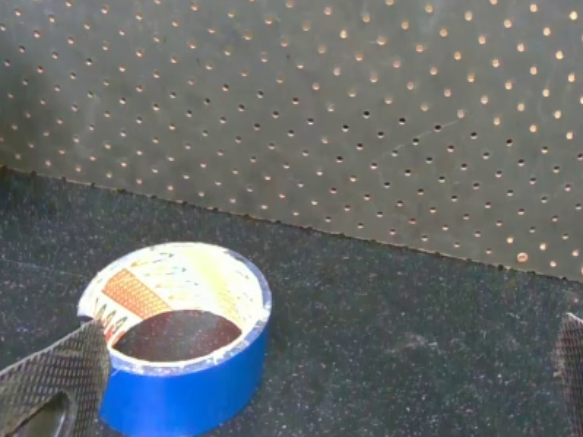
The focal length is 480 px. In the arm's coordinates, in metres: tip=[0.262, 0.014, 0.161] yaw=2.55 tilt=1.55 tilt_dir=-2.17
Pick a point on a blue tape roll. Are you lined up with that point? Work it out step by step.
Blue tape roll: pixel (178, 328)
Going straight down, the gripper lands: below the picture
Gap right in the picture ≈ -0.070 m
Gap up in the picture ≈ 0.130 m
Picture right, in the arm's axes = (cos(yaw), sin(yaw)) = (cos(2.55), sin(2.55)) = (-0.830, 0.558)
Picture up, in the arm's axes = (-sin(yaw), cos(yaw)) = (-0.558, -0.830)
Move = gap right × picture right + gap up × picture up = -0.070 × (-0.830, 0.558) + 0.130 × (-0.558, -0.830) = (-0.014, -0.147) m
Target = tip + move = (0.262, 0.014) + (-0.014, -0.147) = (0.248, -0.133) m
Distance to move = √((-0.014)² + (-0.147)²) = 0.148 m
Lined up (within 0.02 m)? 0.148 ≥ 0.02, so no
